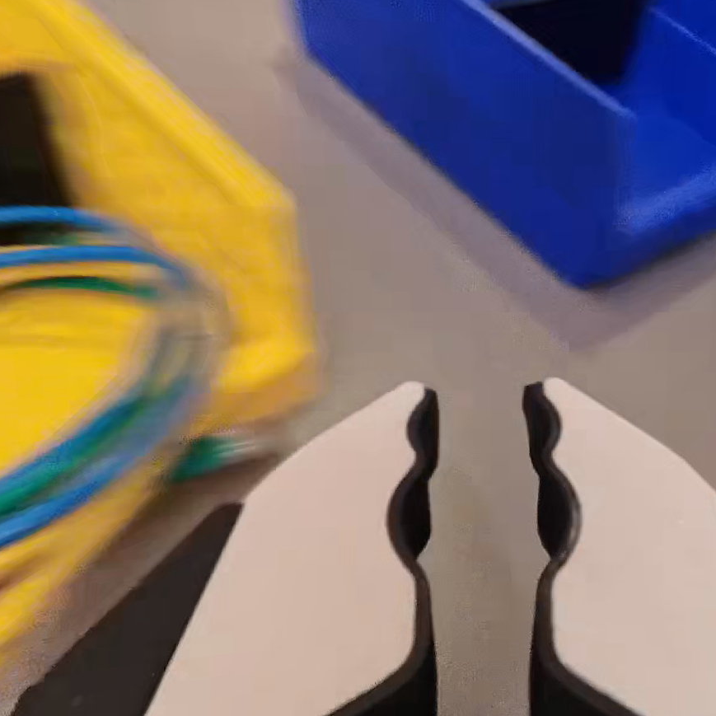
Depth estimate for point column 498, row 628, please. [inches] Point column 498, row 628 sits about 8.9 inches away.
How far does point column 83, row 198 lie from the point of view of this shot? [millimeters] The depth is 335 millimeters.
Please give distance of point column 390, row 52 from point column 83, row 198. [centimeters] I'd say 17.2 centimeters.
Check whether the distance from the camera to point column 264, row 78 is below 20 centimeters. no
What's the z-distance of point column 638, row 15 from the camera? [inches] The depth is 17.0 inches.
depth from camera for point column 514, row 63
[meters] That's 0.297 meters.
